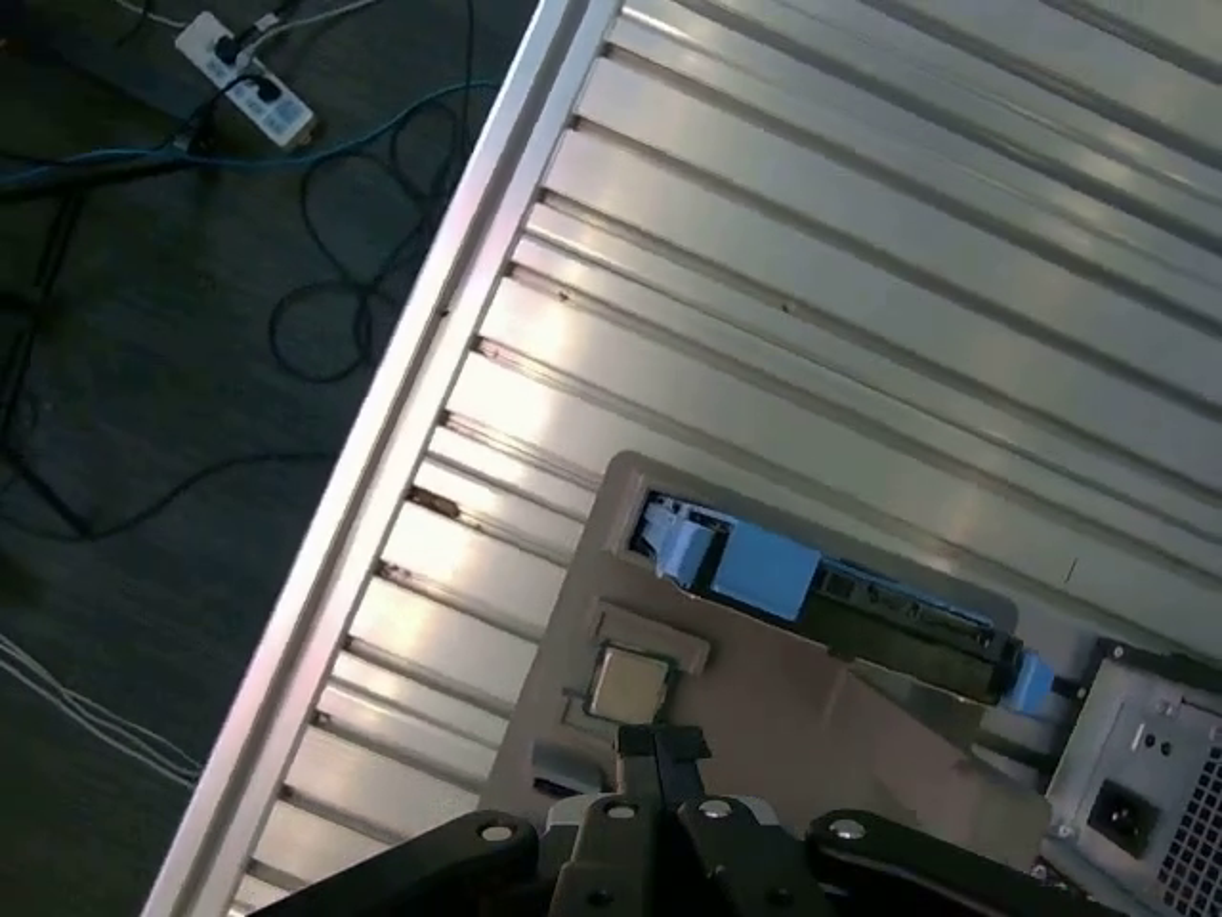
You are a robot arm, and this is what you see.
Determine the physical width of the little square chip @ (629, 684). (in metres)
A gripper closing on the little square chip @ (629, 684) needs an opening of about 0.034 m.
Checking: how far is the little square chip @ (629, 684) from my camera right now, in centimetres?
Measured from the camera, the little square chip @ (629, 684) is 35.2 cm away.
